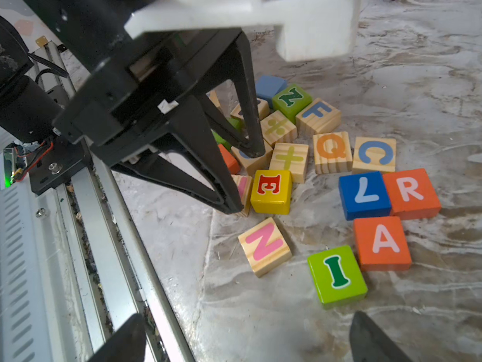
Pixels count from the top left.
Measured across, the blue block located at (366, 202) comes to 3.2 cm.
